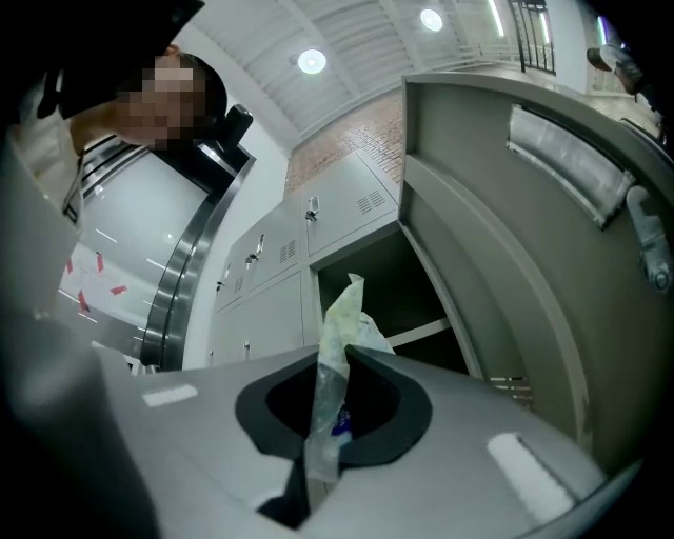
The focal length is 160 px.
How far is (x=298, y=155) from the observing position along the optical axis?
2.526 meters

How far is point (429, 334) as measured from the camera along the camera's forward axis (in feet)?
0.786

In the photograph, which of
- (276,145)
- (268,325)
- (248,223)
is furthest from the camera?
(276,145)

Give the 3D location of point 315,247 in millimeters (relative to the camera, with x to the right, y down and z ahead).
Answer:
(-61, -53, 416)

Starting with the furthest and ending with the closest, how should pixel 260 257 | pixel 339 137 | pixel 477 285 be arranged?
1. pixel 339 137
2. pixel 260 257
3. pixel 477 285

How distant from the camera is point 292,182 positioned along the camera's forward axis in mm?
1949

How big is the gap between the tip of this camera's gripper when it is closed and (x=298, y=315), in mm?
258

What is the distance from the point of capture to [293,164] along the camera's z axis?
2370mm

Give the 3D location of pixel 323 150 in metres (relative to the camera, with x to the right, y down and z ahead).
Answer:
(-0.207, -1.663, 1.941)

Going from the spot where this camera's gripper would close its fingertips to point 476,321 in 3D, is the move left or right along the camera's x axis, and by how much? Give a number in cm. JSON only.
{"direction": "right", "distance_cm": 17.8}

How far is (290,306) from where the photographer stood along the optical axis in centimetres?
37.0

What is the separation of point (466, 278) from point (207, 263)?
1.019m

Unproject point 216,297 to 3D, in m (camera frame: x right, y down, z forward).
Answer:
(-0.606, 0.148, 0.671)

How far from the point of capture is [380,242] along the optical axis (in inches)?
13.86

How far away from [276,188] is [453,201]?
210.2cm

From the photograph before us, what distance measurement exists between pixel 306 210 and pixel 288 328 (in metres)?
0.392

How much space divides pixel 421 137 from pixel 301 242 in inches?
15.07

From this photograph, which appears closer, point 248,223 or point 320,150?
point 248,223

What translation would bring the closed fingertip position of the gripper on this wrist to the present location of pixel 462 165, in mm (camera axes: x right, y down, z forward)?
(133, -157, 14)

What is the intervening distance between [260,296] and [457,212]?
505mm

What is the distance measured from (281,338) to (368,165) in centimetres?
56.1

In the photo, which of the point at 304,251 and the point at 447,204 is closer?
the point at 447,204

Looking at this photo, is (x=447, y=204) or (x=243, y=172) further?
(x=243, y=172)

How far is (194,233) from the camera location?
85.8cm

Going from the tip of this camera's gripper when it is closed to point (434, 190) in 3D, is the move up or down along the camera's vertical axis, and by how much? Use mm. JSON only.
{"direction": "up", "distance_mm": 148}

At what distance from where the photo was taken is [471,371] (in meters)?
0.150

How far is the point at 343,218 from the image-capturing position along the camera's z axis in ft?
1.337
